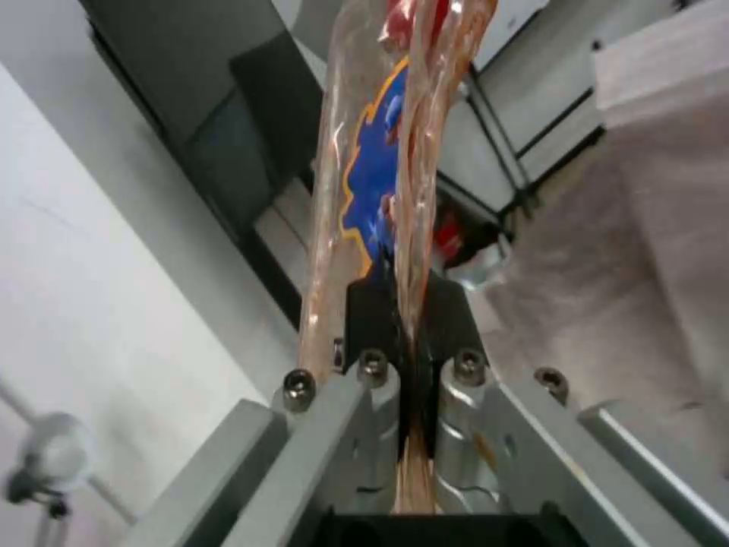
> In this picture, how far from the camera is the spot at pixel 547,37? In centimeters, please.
251.2 cm
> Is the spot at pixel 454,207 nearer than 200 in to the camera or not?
yes
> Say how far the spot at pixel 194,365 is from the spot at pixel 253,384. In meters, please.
0.133 m
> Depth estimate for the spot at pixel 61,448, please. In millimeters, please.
715 mm
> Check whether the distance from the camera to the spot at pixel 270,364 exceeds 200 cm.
no
